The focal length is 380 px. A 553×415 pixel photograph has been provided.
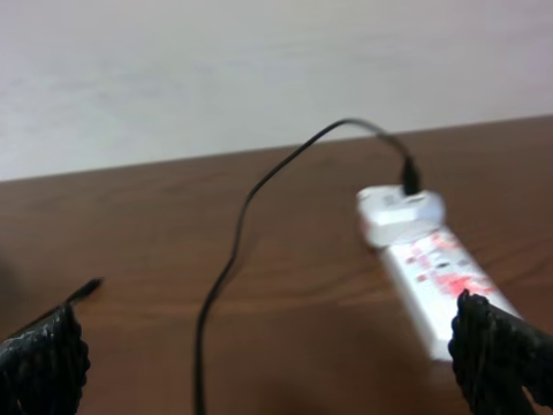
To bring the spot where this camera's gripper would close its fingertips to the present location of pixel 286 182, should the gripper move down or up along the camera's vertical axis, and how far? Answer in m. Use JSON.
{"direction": "up", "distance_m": 0.069}

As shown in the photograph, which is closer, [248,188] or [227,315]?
[227,315]

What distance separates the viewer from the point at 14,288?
0.386m

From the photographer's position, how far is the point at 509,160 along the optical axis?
0.503 metres

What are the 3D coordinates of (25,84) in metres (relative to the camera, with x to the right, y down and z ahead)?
(-0.375, -0.184, 0.538)

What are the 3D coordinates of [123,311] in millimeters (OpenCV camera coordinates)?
(-142, 96, 339)

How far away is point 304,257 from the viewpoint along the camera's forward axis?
0.377 meters

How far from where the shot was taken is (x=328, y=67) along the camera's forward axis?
0.563 m

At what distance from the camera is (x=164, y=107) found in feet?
1.881

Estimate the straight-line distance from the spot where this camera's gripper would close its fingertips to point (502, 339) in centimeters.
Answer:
5.4

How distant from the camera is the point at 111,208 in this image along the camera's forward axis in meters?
0.510

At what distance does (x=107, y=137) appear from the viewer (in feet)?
1.939

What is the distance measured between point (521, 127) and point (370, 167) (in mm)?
267

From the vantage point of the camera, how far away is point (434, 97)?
1.968ft

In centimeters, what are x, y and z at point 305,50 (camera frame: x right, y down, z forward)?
(4.2, -23.1, 54.8)

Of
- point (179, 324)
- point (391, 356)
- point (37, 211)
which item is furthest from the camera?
point (37, 211)

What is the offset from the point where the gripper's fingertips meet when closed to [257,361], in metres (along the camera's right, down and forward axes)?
(-0.010, 0.081, 0.185)

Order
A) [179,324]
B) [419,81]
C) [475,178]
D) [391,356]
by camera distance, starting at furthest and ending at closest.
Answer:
[419,81] > [475,178] > [179,324] > [391,356]

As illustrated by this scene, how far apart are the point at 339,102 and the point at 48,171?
49.5 centimetres

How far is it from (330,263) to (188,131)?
35.0 cm

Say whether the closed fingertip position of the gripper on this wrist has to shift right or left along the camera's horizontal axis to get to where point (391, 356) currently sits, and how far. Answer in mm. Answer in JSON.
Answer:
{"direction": "right", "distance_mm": 86}

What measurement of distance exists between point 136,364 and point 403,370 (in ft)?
0.657

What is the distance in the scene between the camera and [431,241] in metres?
0.335

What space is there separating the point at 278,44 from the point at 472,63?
0.984 feet

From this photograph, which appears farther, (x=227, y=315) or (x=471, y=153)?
(x=471, y=153)

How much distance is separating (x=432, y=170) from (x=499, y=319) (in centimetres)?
45.7

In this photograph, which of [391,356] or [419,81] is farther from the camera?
[419,81]
